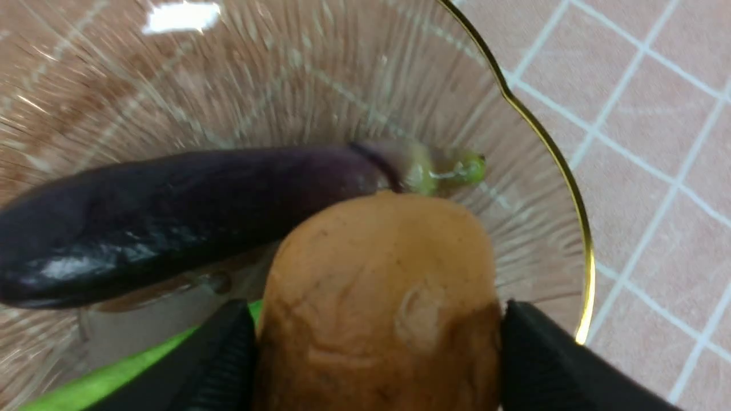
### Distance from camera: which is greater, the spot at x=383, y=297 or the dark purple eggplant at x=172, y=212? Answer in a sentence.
The dark purple eggplant is more distant.

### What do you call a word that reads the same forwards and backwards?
A word that reads the same in both directions is called a palindrome.

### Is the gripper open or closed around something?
Closed around a brownish-orange object

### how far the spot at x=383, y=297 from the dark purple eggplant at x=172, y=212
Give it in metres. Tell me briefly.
About 0.098 meters apart.

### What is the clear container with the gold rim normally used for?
It is normally used for holding or serving food.

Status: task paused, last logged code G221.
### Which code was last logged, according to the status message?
G221

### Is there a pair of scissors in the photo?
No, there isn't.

